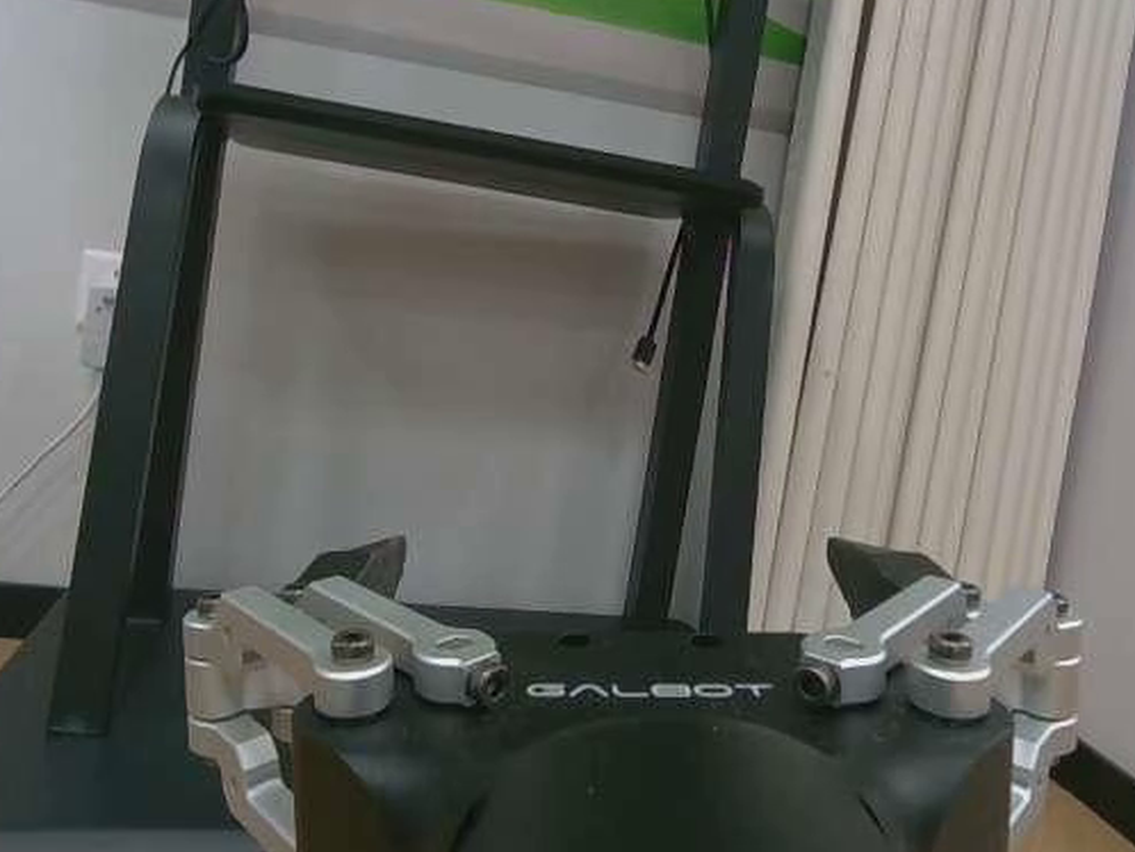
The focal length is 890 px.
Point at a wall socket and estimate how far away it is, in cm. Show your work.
Location: (101, 263)
Opposite edges: (85, 366), (103, 251)
Apparent size = √((103 − 85)² + (366 − 251)²) = 116 px
Real size ≈ 12.3 cm
Depth = focal length × real size / apparent size = 890 × 12.3 / 116 = 94.4 cm
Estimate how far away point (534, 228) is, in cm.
102.6
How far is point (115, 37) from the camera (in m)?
0.92
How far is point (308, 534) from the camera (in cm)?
101.3
